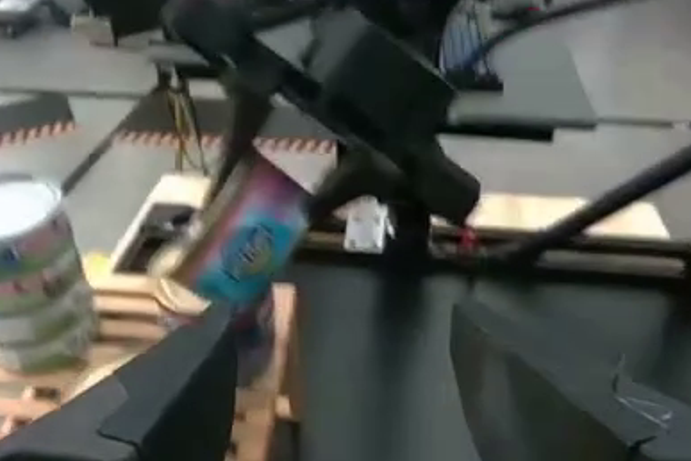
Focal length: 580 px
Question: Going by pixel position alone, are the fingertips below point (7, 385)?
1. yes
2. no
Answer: 2

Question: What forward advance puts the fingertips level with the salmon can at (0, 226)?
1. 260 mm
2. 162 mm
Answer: 1

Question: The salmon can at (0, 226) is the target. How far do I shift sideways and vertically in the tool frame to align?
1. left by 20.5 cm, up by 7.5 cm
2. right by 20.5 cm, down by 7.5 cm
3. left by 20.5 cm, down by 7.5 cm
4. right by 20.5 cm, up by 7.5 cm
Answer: 3

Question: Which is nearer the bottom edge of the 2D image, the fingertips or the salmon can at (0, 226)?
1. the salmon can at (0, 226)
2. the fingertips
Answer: 2

